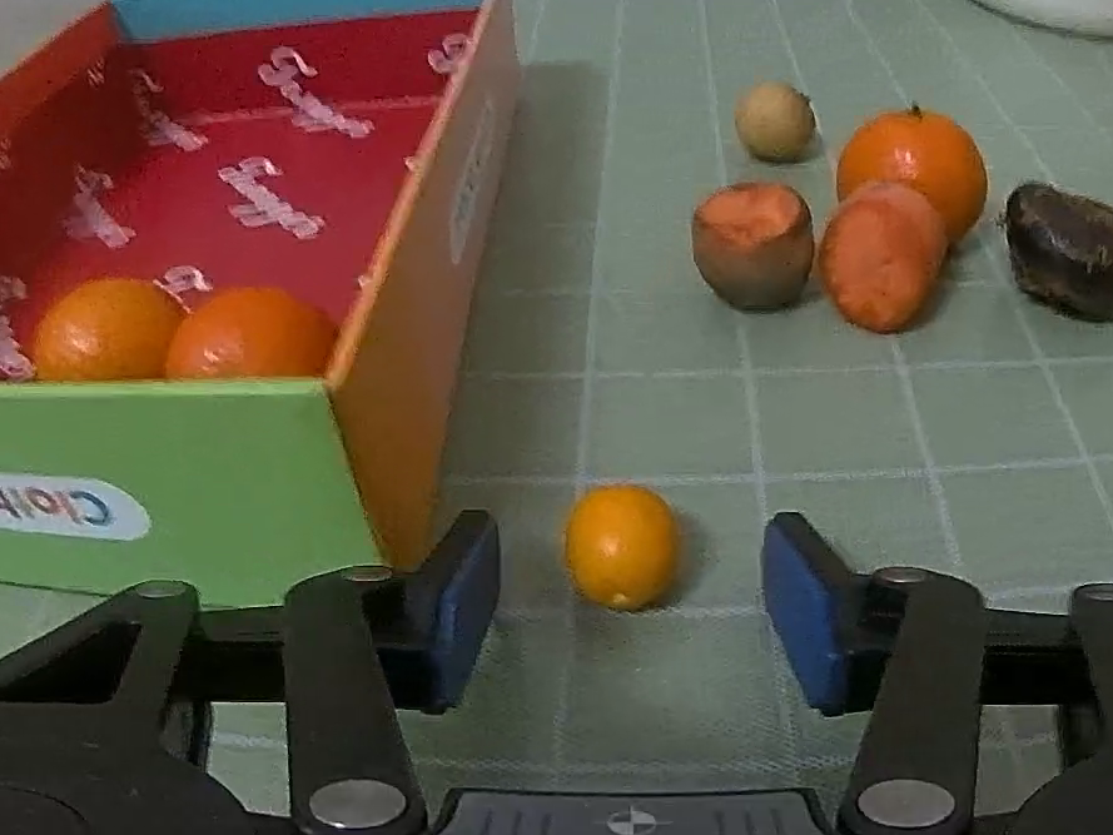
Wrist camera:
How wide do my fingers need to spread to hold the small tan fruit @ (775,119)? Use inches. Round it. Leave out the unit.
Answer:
1
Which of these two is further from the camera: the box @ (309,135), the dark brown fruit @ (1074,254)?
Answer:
box
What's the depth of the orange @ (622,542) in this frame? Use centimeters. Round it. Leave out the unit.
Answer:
16
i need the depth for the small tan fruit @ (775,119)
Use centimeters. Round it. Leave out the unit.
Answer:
30
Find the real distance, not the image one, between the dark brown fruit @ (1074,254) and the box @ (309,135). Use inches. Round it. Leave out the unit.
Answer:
10
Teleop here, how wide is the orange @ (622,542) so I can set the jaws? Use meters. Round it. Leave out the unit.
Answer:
0.02
